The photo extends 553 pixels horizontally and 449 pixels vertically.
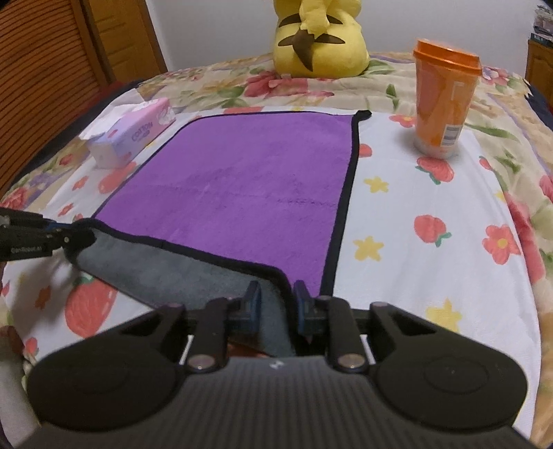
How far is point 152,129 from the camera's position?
395 millimetres

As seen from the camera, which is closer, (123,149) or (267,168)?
(267,168)

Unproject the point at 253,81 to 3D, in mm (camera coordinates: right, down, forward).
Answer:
(-66, -391, 608)

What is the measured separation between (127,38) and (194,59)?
555 millimetres

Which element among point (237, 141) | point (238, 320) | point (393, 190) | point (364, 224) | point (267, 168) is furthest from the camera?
point (237, 141)

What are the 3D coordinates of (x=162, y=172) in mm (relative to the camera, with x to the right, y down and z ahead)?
(-154, -72, 309)

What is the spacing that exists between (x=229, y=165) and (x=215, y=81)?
558 millimetres

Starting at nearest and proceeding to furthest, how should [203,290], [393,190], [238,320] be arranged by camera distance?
[238,320], [203,290], [393,190]

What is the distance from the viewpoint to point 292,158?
28.1 cm

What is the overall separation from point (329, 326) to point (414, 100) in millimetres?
515

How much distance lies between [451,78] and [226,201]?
0.865ft

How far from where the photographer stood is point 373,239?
198 mm

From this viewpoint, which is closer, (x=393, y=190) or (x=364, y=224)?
(x=364, y=224)

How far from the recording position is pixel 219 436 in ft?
0.107

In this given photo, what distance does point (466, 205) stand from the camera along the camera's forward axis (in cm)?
20.5

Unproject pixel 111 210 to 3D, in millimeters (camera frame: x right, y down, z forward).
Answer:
(-211, -20, 273)

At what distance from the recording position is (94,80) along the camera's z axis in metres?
0.662

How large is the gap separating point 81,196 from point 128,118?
0.510 feet

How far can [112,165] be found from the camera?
14.23 inches

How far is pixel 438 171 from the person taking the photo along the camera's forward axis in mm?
243

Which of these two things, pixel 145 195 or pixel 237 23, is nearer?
pixel 145 195

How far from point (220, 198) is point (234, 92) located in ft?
1.380

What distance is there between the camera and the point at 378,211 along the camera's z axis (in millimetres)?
217
